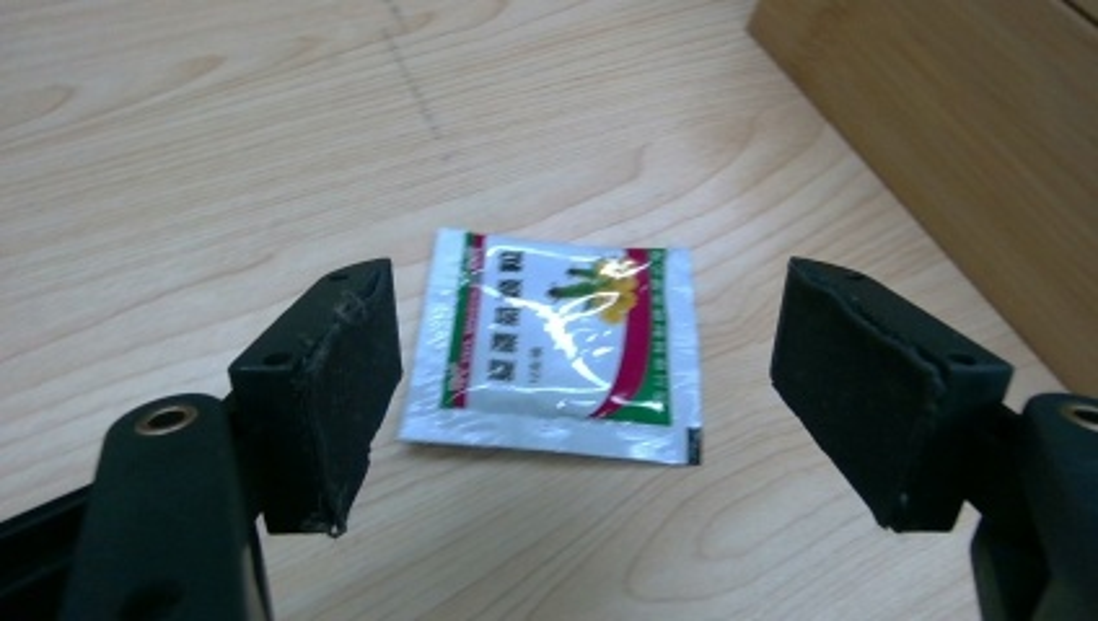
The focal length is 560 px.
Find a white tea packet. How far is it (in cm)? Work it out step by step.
Pixel: (558, 345)
Endpoints: (422, 334), (698, 359)
Span in the image = √((698 - 422)² + (359 - 334)²) = 277 px
Real span ≈ 8.0 cm
Distance from the camera = focal length × real span / span in the image = 560 × 8.0 / 277 = 16.2 cm
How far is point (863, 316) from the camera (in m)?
0.080
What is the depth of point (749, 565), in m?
0.148
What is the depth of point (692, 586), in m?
0.144
